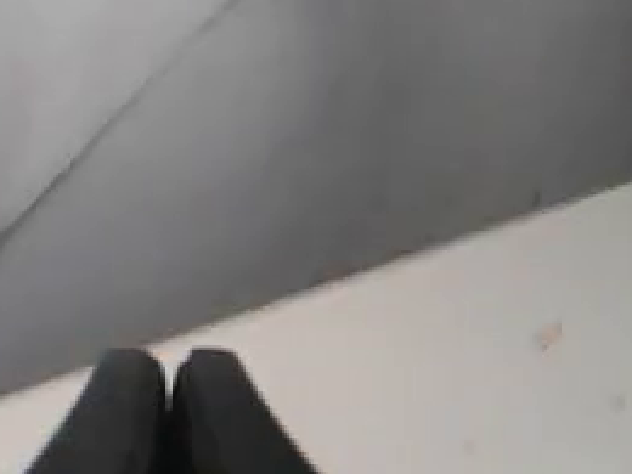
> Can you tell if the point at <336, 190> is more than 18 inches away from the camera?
yes
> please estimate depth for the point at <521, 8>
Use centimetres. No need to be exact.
Around 91 centimetres.
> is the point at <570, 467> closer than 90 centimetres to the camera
yes
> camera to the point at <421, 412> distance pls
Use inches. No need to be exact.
About 23 inches.
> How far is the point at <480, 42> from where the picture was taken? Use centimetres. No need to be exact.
It's 91 centimetres away.
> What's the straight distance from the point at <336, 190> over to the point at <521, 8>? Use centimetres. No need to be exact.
I'd say 19 centimetres.
